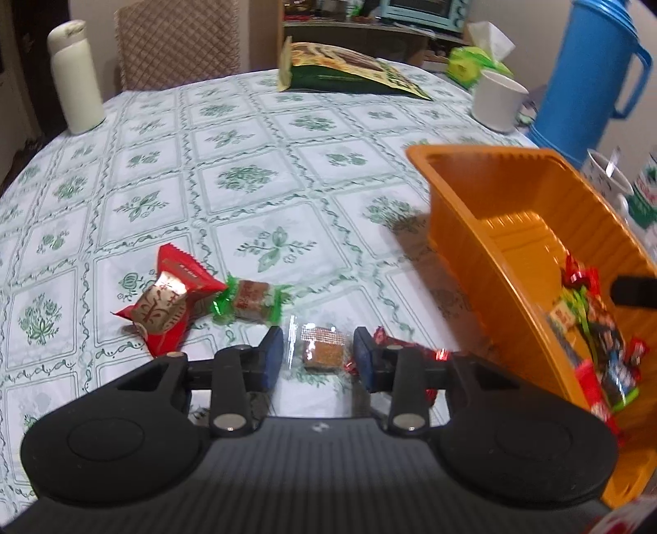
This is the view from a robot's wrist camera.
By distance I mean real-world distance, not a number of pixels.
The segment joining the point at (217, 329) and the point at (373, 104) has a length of 36.7 cm.
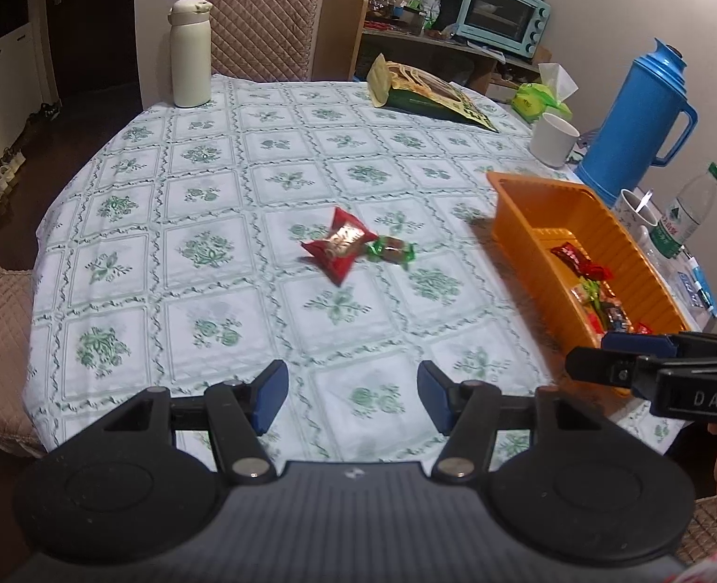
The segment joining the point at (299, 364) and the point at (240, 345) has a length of 4.7 cm.
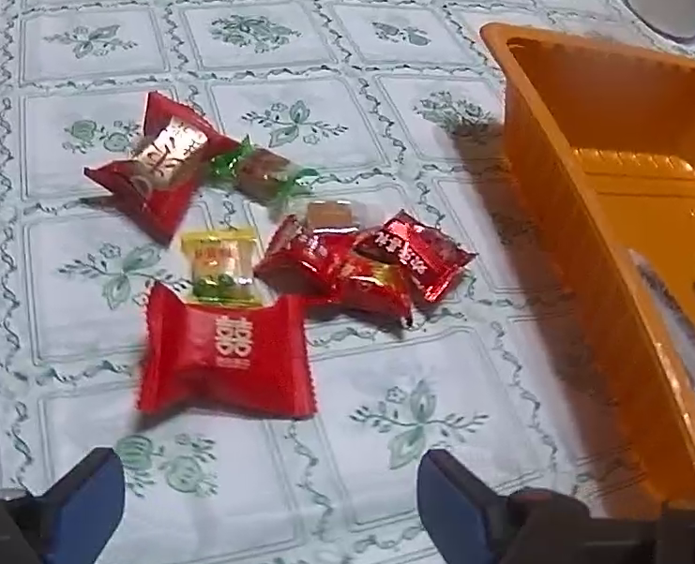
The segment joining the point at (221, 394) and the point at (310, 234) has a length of 7.9 cm.
